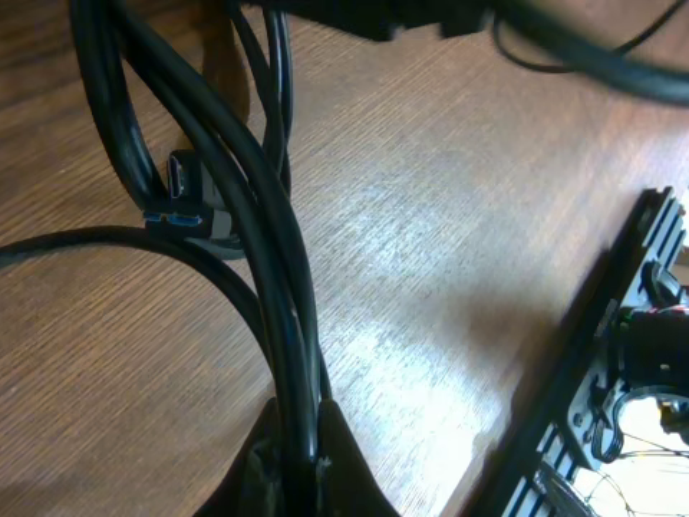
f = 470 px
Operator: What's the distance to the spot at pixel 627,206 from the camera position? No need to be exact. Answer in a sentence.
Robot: The camera sees the spot at pixel 627,206 at a depth of 473 millimeters.
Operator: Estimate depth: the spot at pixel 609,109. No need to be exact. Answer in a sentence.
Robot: Along the camera's viewing axis, the spot at pixel 609,109 is 456 millimeters out.
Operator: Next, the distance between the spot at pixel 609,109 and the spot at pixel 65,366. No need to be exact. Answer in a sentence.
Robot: From the spot at pixel 609,109 to the spot at pixel 65,366 it is 492 millimeters.
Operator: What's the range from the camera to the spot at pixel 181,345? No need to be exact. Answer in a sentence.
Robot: The camera sees the spot at pixel 181,345 at a depth of 197 millimeters.
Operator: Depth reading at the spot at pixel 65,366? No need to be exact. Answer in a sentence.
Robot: The distance between the lens and the spot at pixel 65,366 is 169 millimeters.
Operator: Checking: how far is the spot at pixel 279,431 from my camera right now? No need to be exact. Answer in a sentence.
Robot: The photo places the spot at pixel 279,431 at a depth of 76 millimeters.
